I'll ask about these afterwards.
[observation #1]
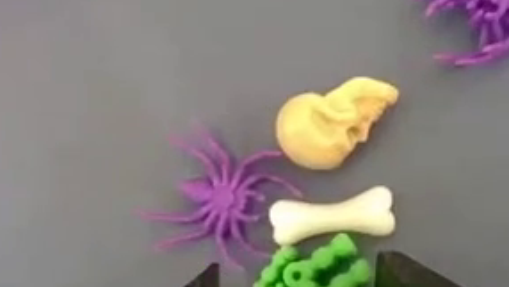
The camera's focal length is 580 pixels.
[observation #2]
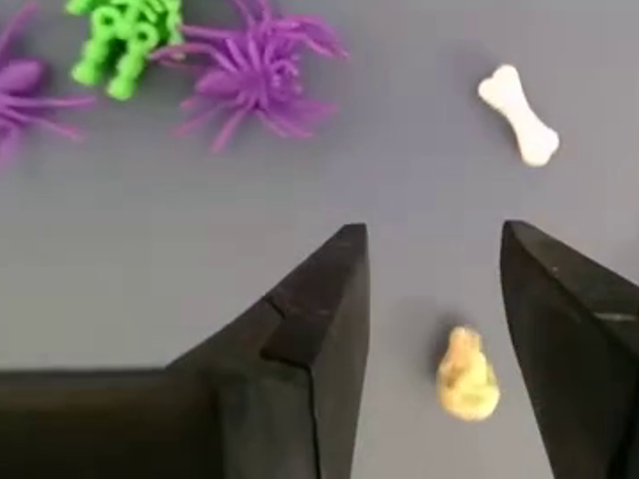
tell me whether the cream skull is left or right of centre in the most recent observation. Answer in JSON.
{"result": "right"}

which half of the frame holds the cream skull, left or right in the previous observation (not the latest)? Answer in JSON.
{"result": "right"}

